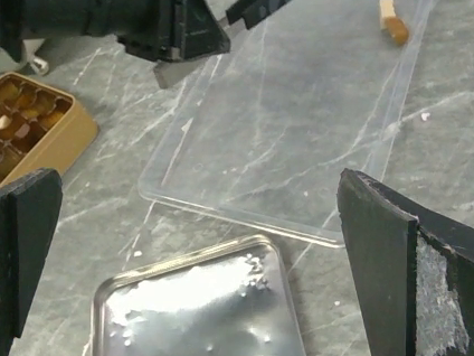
Looking down the gripper's axis, the fingertips are behind the metal tray at x=196, y=329 by 4.9 centimeters.
The side-to-side move that centers the gripper on the metal tray at x=196, y=329 is 1.2 centimeters left.
